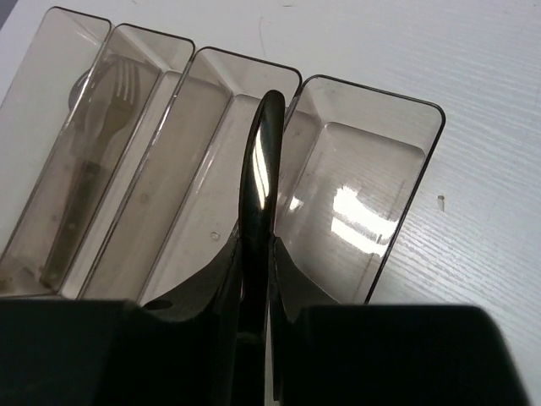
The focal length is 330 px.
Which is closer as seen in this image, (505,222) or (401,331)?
(401,331)

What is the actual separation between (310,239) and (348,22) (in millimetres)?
167

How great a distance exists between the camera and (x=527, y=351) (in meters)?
0.18

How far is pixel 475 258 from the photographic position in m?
0.20

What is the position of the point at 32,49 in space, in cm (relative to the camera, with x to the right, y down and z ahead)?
(-19.2, -12.8, 26.4)

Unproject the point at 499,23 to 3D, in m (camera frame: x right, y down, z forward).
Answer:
(0.151, -0.122, 0.216)

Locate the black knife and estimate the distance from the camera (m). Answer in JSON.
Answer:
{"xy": [259, 161], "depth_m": 0.142}

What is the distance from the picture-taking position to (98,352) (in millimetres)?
31

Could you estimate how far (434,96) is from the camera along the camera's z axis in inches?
8.70

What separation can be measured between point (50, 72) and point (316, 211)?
258 mm

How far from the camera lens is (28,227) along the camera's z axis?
304 mm

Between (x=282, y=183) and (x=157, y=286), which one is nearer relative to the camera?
(x=282, y=183)

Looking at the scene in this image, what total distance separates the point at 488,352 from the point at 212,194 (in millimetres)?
239

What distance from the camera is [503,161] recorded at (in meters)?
0.20

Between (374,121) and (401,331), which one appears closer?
(401,331)

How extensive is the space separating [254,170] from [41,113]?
0.26 m

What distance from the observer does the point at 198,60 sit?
0.698 feet

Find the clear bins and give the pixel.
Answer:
(372, 151)

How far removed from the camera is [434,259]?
0.20 m
